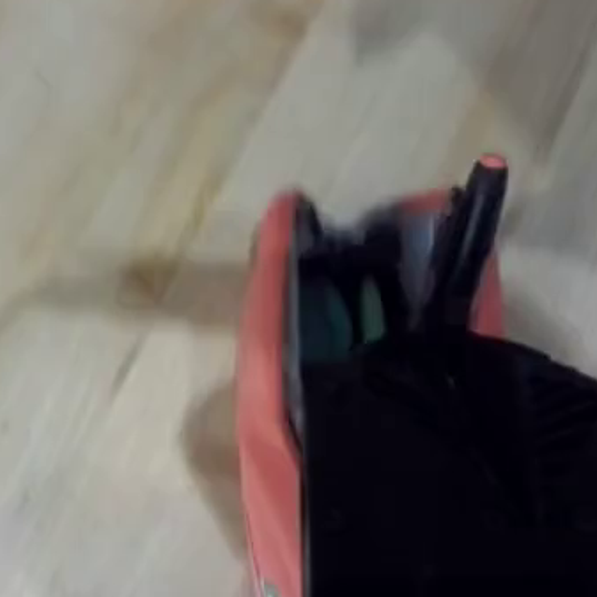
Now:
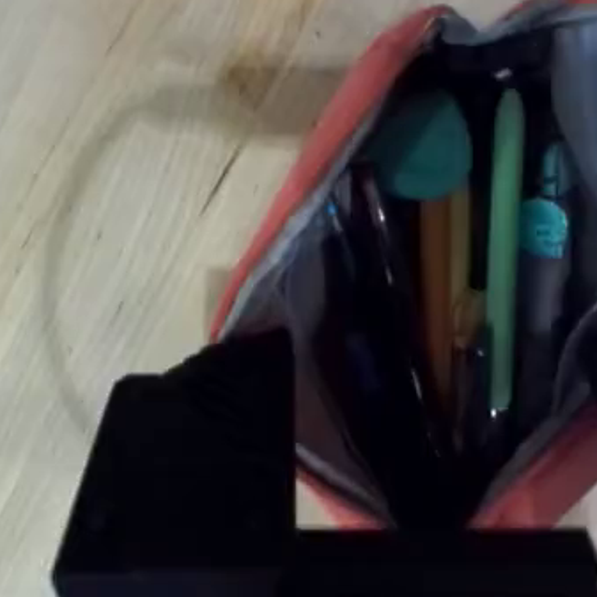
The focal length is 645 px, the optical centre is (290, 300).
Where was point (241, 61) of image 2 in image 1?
[142, 263]
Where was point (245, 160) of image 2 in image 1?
[150, 346]
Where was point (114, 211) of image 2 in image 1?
[21, 403]
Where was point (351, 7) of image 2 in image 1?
[236, 217]
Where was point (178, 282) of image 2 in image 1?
[85, 467]
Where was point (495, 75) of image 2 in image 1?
[358, 268]
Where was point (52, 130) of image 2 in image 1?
out of view
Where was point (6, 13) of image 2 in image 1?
out of view
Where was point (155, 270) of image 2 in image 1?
[62, 457]
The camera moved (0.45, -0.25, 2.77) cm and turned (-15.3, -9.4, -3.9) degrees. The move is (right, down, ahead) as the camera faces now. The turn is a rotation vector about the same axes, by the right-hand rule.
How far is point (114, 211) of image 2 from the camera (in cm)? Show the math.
Same point in image 1: (21, 403)
Lens distortion: small
Without the rotation = (21, 403) rotated by (15.3, 9.4, 3.9) degrees = (139, 214)
Parallax in x = 139 − 114 = 25 px
Pixels from centre = 139 − 290 = -151 px
Depth = (focal length × move right − pixels from centre × move ahead) ÷ parallax = (645 × 0.45 − (-151) × 2.77) ÷ 25 = (290.25 − (-418.27)) ÷ 25 = 708.52 ÷ 25 = 28.3 cm
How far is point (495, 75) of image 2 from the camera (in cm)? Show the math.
Same point in image 1: (358, 268)
Lens distortion: small
Without the rotation = (358, 268) rotated by (15.3, 9.4, 3.9) degrees = (483, 93)
Parallax in y = 93 − 75 = 18 px
Pixels from centre = 93 − 300 = -207 px
Depth = (focal length × move down − pixels from centre × move ahead) ÷ parallax = (645 × (-0.25) − (-207) × 2.77) ÷ 18 = (-161.25 − (-573.39)) ÷ 18 = 412.14 ÷ 18 = 22.9 cm
